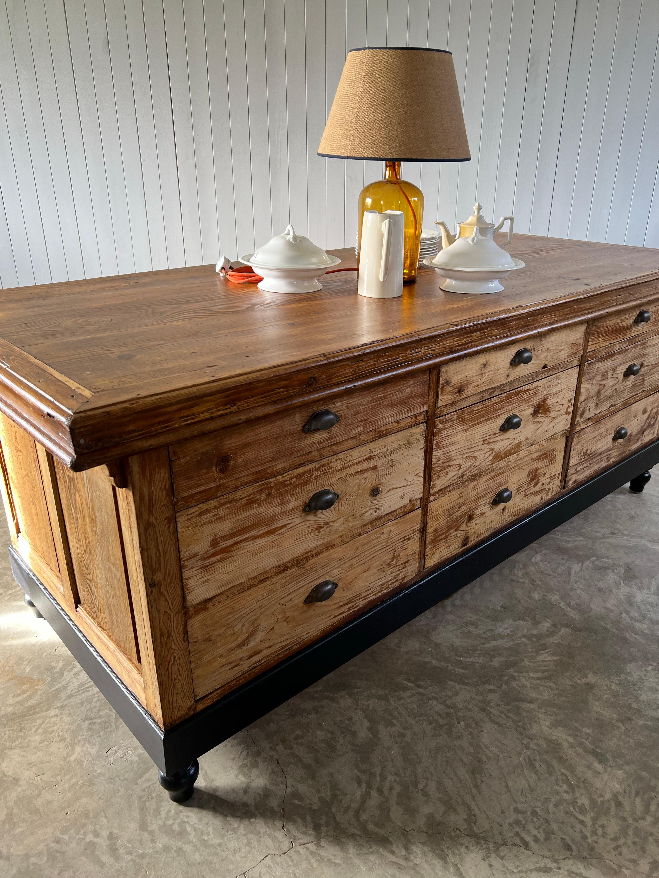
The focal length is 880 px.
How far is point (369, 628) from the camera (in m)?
2.136
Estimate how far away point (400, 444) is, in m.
2.028
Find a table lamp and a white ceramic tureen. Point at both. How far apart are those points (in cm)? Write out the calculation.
Table lamp: pixel (397, 127), depth: about 214.2 cm
White ceramic tureen: pixel (290, 263), depth: about 216.3 cm
Difference in the image plane: about 41.7 cm
Depth difference = 216.3 - 214.2 = 2.1 cm
Total distance = sqrt(difference in the image plane^2 + depth difference^2) = sqrt(41.7^2 + 2.1^2) = 41.8 cm
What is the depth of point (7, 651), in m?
2.332
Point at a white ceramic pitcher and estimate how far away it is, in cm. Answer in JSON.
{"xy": [381, 255], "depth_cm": 213.9}
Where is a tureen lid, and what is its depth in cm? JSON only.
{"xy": [474, 254], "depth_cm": 223.3}
